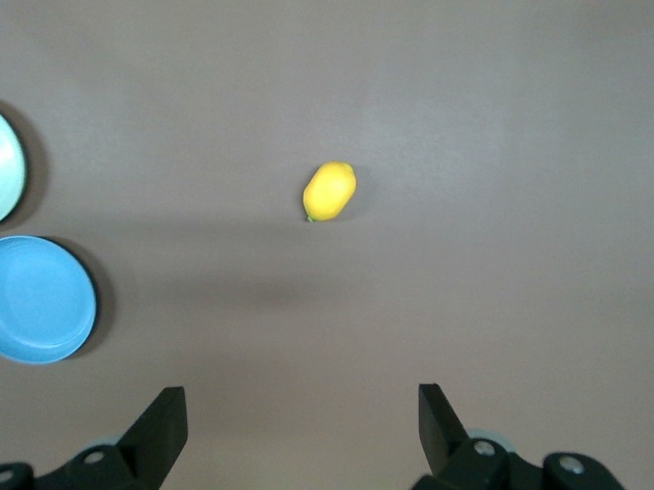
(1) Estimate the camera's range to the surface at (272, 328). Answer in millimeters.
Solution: The depth of the surface at (272, 328) is 605 mm.
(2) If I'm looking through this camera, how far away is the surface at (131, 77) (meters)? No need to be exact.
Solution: The surface at (131, 77) sits 0.55 m from the camera.
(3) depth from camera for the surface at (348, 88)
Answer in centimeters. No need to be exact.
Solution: In this image, the depth of the surface at (348, 88) is roughly 55 cm.
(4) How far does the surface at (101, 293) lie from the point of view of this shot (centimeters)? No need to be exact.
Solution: The distance between the lens and the surface at (101, 293) is 61 cm.
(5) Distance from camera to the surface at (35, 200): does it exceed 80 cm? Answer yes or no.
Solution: No
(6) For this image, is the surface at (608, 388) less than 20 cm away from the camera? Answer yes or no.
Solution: No
